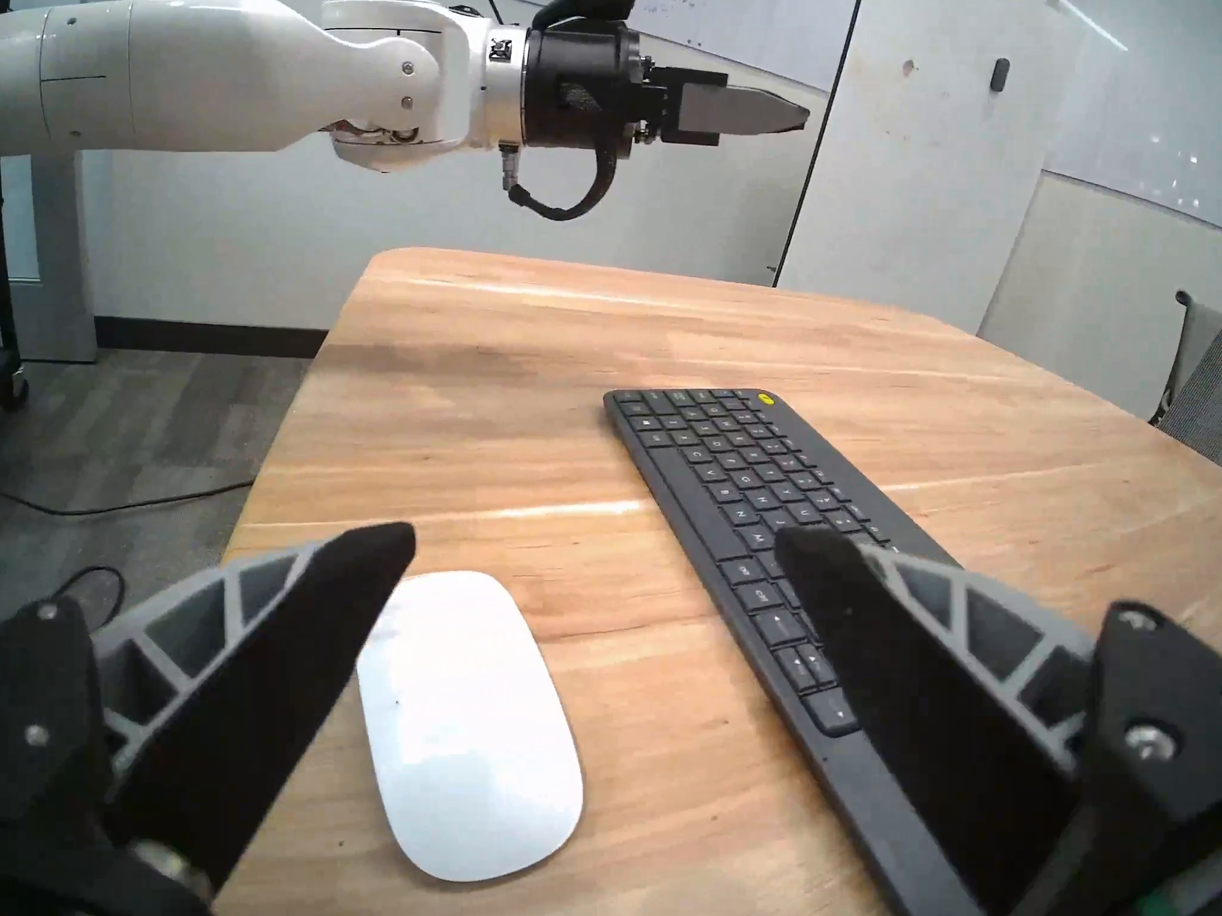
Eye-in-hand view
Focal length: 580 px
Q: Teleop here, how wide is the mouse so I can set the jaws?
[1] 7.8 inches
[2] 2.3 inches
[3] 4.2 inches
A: [2] 2.3 inches
